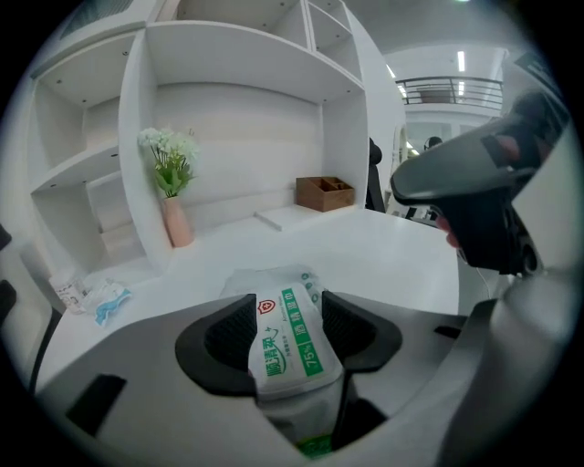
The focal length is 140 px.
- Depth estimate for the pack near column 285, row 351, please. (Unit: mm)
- around 76 millimetres
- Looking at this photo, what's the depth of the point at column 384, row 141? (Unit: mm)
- around 1020 millimetres
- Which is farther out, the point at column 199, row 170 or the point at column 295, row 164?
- the point at column 295, row 164
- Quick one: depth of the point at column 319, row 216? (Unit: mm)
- around 432 millimetres
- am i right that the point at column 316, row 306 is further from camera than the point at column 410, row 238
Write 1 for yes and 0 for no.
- 0
